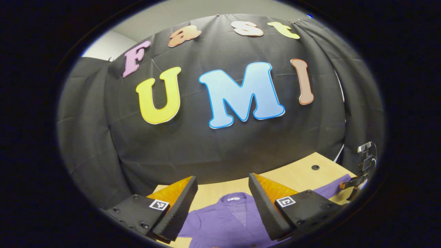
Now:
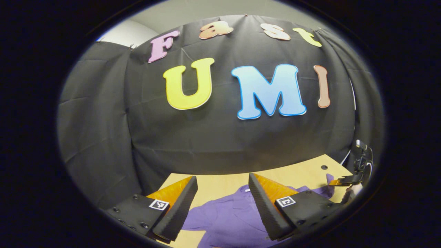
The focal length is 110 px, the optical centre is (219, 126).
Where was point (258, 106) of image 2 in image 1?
[230, 113]
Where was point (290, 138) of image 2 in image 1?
[270, 142]
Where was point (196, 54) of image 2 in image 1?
[164, 64]
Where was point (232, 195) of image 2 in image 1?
[214, 205]
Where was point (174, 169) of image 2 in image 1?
[160, 181]
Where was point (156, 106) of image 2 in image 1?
[134, 122]
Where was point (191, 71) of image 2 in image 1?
[160, 83]
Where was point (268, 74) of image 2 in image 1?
[239, 76]
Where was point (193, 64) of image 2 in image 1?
[161, 76]
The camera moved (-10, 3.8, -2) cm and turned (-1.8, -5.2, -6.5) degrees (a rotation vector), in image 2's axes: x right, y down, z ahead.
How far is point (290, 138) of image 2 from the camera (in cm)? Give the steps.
In image 1: (270, 142)
Lens distortion: too large to triangulate
Depth ~ 58.1 cm
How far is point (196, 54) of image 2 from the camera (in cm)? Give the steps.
In image 1: (164, 64)
Lens distortion: too large to triangulate
Depth ~ 60.6 cm
